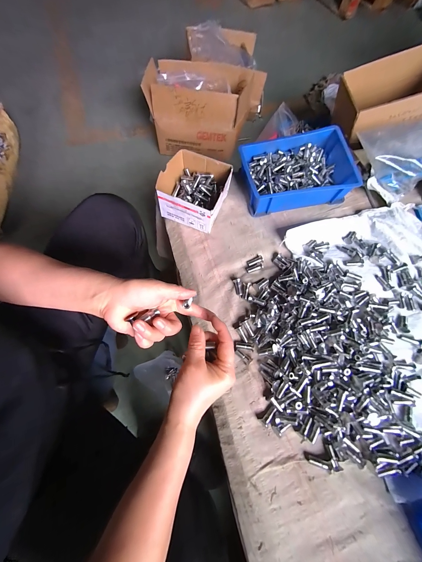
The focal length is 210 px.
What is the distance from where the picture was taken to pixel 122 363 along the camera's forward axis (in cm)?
68.0

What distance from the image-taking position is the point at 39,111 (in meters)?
1.310

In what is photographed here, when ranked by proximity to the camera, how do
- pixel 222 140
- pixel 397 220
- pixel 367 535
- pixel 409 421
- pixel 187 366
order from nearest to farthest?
1. pixel 187 366
2. pixel 367 535
3. pixel 409 421
4. pixel 397 220
5. pixel 222 140

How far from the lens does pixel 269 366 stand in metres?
0.397

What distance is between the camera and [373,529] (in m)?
0.329

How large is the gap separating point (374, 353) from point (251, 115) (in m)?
1.276

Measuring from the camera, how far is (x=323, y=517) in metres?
0.331

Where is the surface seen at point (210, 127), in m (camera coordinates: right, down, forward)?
(-0.002, -0.657, 0.917)

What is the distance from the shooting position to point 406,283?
0.486 metres

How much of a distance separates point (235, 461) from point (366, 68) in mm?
1212

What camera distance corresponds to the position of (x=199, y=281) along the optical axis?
1.527ft

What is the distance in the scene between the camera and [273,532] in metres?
0.321

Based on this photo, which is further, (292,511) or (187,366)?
(292,511)

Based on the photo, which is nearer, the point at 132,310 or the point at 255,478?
the point at 132,310

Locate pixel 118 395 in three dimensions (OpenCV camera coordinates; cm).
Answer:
(-28.4, 35.3, 66.0)

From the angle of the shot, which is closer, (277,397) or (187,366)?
(187,366)

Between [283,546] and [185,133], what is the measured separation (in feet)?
4.043

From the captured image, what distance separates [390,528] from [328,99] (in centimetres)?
172.6

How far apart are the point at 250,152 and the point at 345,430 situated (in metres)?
0.626

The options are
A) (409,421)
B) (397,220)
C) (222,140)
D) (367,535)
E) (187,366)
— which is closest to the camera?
(187,366)

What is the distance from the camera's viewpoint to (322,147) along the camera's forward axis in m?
0.560

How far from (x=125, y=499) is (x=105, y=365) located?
0.336 metres

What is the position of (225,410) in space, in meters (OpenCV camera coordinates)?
(0.026, 0.230, 0.383)
